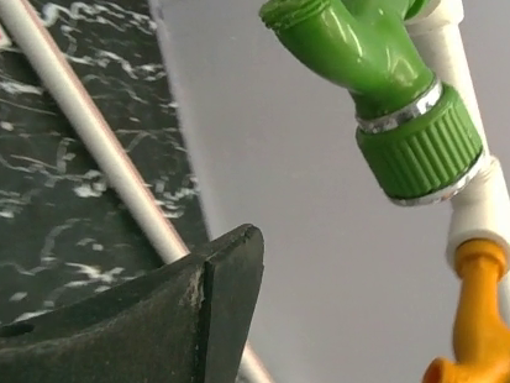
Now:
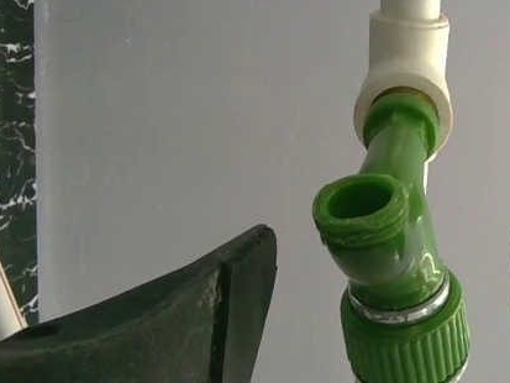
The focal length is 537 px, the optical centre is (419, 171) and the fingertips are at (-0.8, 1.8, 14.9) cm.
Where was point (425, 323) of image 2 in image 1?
[417, 120]
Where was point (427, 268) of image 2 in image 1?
[405, 74]
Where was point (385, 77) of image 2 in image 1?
out of view
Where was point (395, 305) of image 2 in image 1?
[388, 108]
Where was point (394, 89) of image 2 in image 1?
out of view
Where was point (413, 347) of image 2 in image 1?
[411, 144]
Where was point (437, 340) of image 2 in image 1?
[435, 138]
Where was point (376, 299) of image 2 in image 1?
[372, 107]
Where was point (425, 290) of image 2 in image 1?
[411, 92]
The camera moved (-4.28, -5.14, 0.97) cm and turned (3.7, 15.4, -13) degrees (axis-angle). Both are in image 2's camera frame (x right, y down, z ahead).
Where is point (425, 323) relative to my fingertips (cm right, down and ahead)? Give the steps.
Same point in image 1: (417, 120)
Lens distortion: small
Corrected for the turn = (417, 120) rotated by (-3.7, -15.4, 13) degrees = (279, 138)
Shift in y = 138 - 323 = -185 px
Pixels from centre = 138 - 171 = -33 px
Depth = (focal length · move down - pixels from centre · move ahead) / shift = (537 · (-5.14) - (-33) · 0.97) / (-185) = (-2760.18 - (-32.01)) / (-185) = -2728.17 / (-185) = 14.7 cm
Right of the camera = (x - centre x) · depth / focal length = (425 - 419) · 14.7 / 537 = 0.2 cm
Down from the camera = (y - centre y) · depth / focal length = (323 - 171) · 14.7 / 537 = 4.2 cm
From the fingertips = (right, down, depth) - fingertips = (0.2, 4.2, 14.7) - (-0.8, 1.8, 14.9) = (1.0, 2.4, -0.2) cm
Between the fingers? maybe
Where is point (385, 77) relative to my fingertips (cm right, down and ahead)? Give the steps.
Same point in image 1: out of view, so can't triangulate
Depth ≈ 19.9 cm
Right of the camera = (x - centre x) · depth / focal length = (385 - 419) · 19.9 / 537 = -1.3 cm
Down from the camera = (y - centre y) · depth / focal length = (77 - 171) · 19.9 / 537 = -3.5 cm
From the fingertips = (right, down, depth) - fingertips = (-1.3, -3.5, 19.9) - (-0.8, 1.8, 14.9) = (-0.5, -5.3, 5.0) cm
Between the fingers? no
